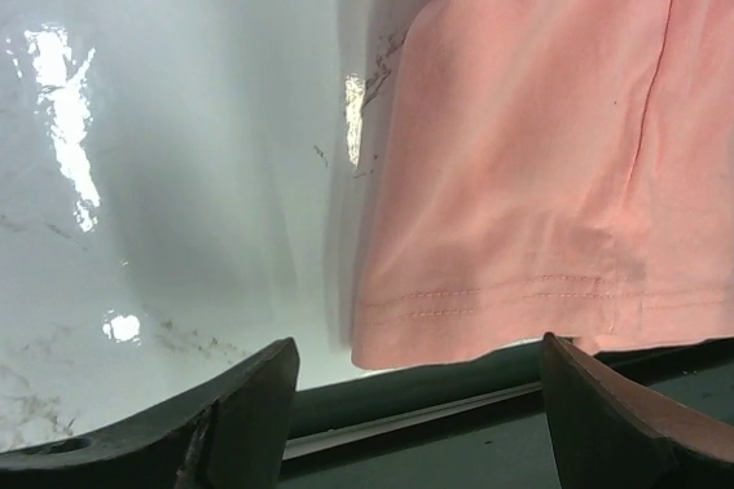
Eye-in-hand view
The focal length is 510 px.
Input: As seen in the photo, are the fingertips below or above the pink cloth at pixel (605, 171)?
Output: below
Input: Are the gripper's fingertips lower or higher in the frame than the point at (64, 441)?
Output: higher
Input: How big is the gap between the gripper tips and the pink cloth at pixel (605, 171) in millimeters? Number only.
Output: 102
